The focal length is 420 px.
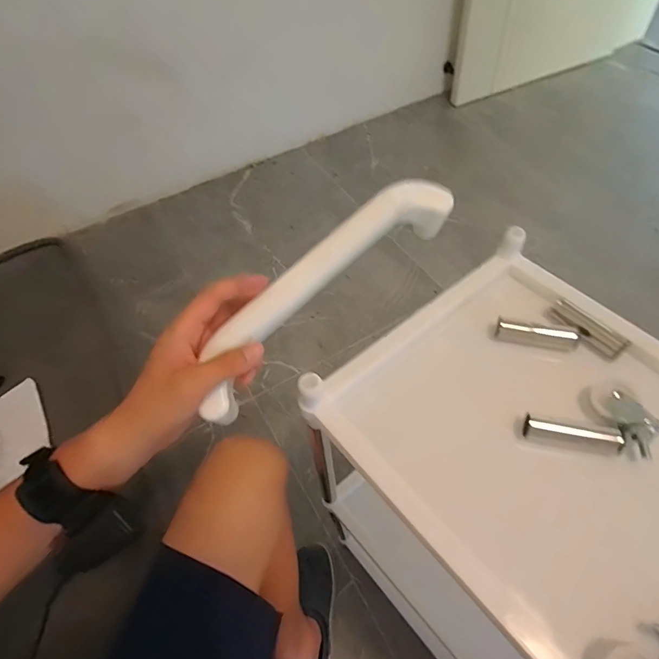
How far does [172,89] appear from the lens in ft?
4.389

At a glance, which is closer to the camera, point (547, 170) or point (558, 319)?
point (558, 319)

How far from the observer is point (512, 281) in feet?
1.506

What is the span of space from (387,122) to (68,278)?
51.36 inches

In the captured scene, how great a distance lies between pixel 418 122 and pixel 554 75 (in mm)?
649

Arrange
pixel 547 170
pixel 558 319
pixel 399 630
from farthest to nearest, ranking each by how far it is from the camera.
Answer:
1. pixel 547 170
2. pixel 399 630
3. pixel 558 319

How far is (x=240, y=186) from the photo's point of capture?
163.6 centimetres

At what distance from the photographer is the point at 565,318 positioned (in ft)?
1.351

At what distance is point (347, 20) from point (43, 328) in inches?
54.56

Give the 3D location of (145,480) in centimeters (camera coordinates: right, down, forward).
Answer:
(-28.7, 23.8, 66.0)

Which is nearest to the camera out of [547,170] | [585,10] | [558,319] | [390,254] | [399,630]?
[558,319]

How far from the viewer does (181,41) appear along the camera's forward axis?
123.1 centimetres

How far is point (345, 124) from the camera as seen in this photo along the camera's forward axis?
5.847 ft

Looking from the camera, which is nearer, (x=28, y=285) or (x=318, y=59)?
(x=28, y=285)

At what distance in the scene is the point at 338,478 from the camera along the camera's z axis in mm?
613

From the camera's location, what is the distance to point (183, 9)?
118.3 cm

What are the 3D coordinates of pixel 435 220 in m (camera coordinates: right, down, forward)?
(0.104, -0.105, 0.415)

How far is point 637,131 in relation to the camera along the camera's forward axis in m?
1.453

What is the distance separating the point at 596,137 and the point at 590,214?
0.310 metres

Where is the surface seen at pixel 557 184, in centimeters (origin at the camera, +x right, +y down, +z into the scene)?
(77.9, -48.6, 144.4)

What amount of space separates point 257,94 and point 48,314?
3.398ft

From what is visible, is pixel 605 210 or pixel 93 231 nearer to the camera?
pixel 605 210

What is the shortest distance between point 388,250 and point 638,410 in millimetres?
1046
